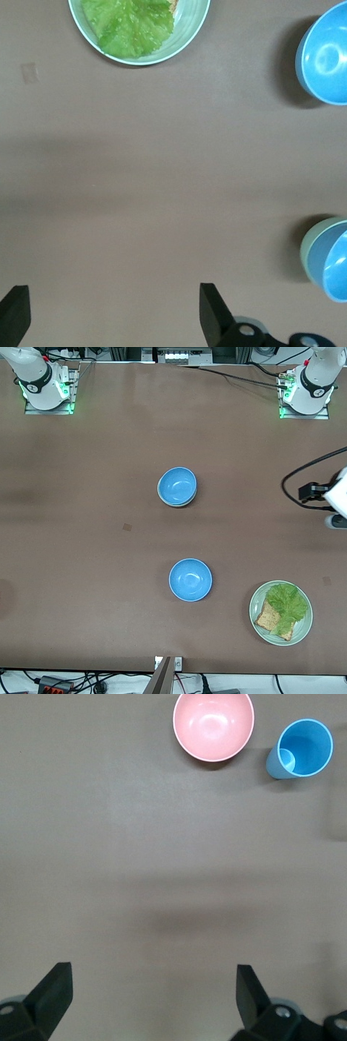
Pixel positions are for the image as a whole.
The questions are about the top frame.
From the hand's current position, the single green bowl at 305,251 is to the right.
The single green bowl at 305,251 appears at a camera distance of 484 mm.
